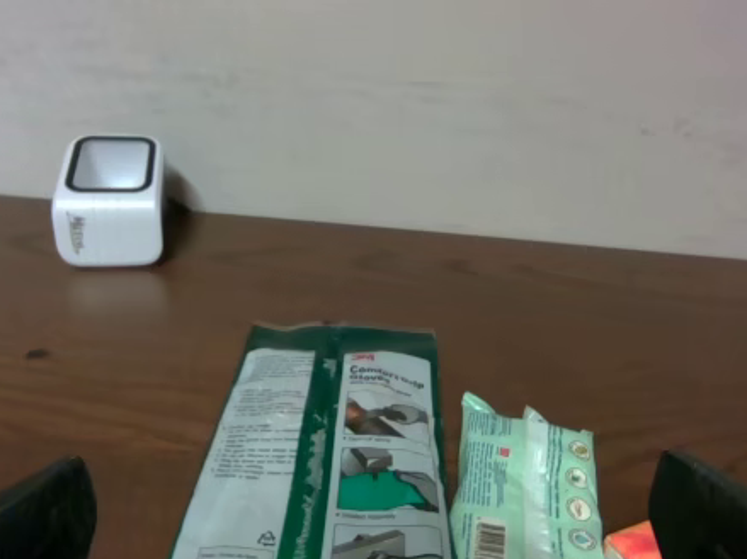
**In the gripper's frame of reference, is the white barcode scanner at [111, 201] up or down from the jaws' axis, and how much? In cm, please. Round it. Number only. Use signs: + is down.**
4

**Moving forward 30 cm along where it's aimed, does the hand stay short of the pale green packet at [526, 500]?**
Nope.

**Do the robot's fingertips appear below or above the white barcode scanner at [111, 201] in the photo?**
Below.

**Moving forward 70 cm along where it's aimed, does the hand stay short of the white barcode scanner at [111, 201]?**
Nope.

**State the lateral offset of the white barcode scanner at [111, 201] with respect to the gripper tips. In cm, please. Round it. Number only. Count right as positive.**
-21

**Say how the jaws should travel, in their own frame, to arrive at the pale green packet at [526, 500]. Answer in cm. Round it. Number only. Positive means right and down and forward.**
[8, 14, 15]

